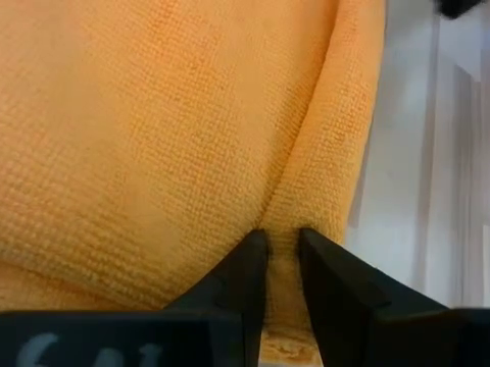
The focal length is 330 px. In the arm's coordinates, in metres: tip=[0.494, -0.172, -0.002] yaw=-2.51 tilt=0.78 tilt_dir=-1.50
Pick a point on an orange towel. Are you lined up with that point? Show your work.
Orange towel: at (283, 220)
Where the gripper would land if lowered straight down: (278, 244)
Error right in the image ≈ 0.000 m
Error up in the image ≈ 0.008 m
Image right, in the arm's axes = (cos(yaw), sin(yaw)) = (cos(-2.51), sin(-2.51)) = (-0.807, -0.590)
Image up, in the arm's axes = (-sin(yaw), cos(yaw)) = (0.590, -0.807)
Move = error right * image right + error up * image up = 0.000 * (-0.807, -0.590) + 0.008 * (0.590, -0.807) = (0.005, -0.006) m
New position = tip + move = (0.494, -0.172) + (0.005, -0.006) = (0.499, -0.178) m
Length of the move = sqrt(0.005^2 + (-0.006)^2) = 0.008 m
Lined up (within 0.02 m)? 0.008 < 0.02, so yes
